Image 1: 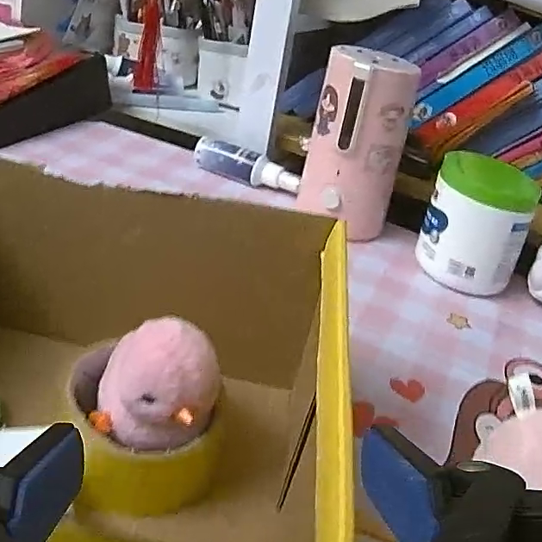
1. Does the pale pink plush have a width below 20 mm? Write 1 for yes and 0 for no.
0
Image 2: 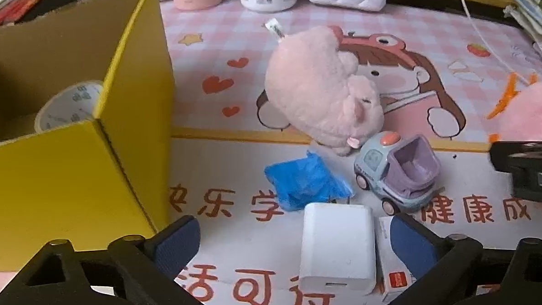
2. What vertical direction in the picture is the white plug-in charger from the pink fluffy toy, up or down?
Down.
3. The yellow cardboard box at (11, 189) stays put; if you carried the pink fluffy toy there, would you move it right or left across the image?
Left.
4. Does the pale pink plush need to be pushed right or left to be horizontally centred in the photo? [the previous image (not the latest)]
Right.
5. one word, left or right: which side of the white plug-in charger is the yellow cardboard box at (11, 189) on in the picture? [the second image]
Left.
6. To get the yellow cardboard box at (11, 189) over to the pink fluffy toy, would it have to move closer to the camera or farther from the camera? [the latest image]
Farther.
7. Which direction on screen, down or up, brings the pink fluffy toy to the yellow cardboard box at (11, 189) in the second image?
Down.
